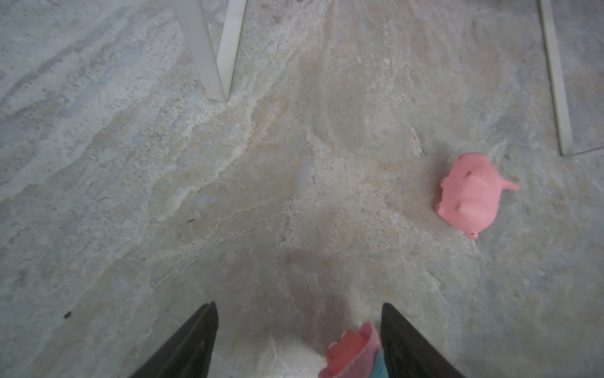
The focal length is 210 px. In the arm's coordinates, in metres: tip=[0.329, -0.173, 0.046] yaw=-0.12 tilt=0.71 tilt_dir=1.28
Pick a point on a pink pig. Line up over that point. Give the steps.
Pink pig: pixel (472, 185)
Spot straight below the gripper: (289, 295)
Error right in the image ≈ 0.108 m
Error up in the image ≈ 0.060 m
Image right, in the arm's axes = (cos(yaw), sin(yaw)) = (cos(-0.12), sin(-0.12)) = (0.993, -0.120)
Image up, in the arm's axes = (-sin(yaw), cos(yaw)) = (0.120, 0.993)
Move = error right × image right + error up × image up = 0.108 × (0.993, -0.120) + 0.060 × (0.120, 0.993) = (0.114, 0.047) m
Goal = tip + move = (0.329, -0.173) + (0.114, 0.047) = (0.443, -0.126) m
Distance to move = √(0.114² + 0.047²) = 0.123 m
Lined up already (within 0.02 m)? 0.123 ≥ 0.02, so no
